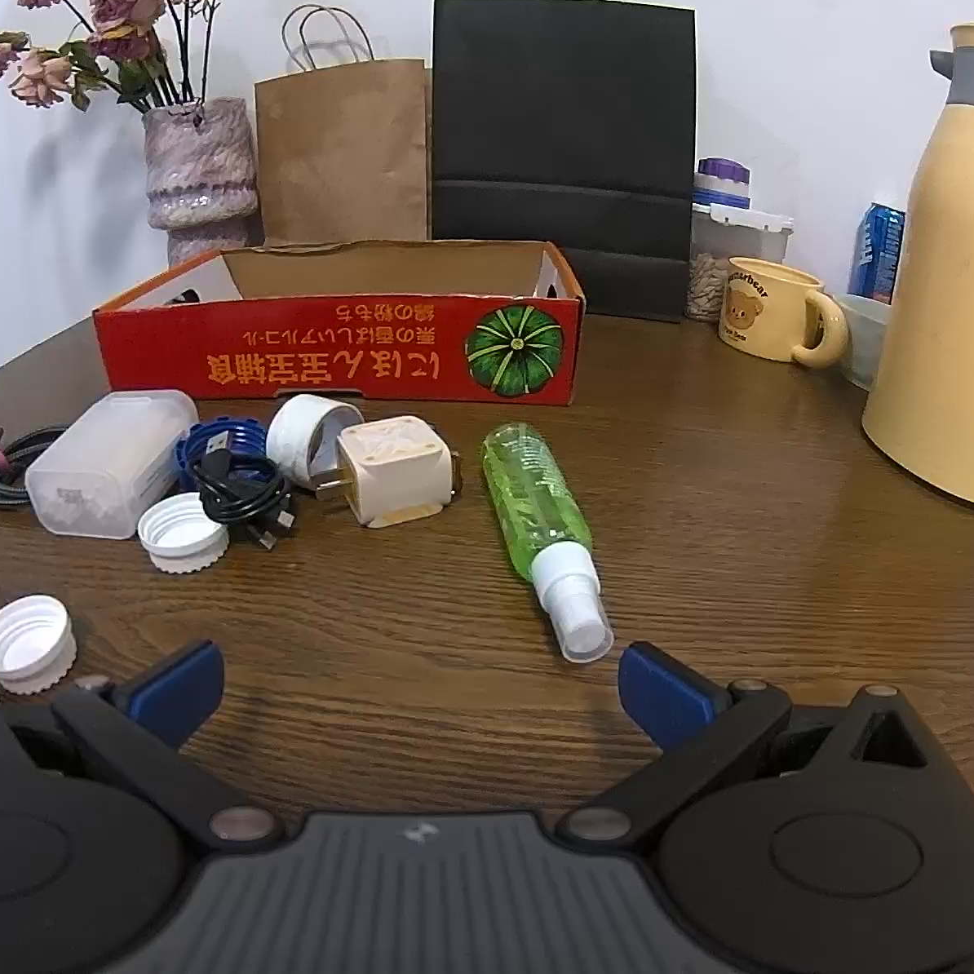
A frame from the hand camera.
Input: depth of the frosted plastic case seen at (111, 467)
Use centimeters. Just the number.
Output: 24.5
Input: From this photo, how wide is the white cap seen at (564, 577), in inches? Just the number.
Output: 0.7
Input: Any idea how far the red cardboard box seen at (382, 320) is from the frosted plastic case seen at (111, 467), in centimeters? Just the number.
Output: 17.9
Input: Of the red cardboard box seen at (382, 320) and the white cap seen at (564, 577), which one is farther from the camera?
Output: red cardboard box
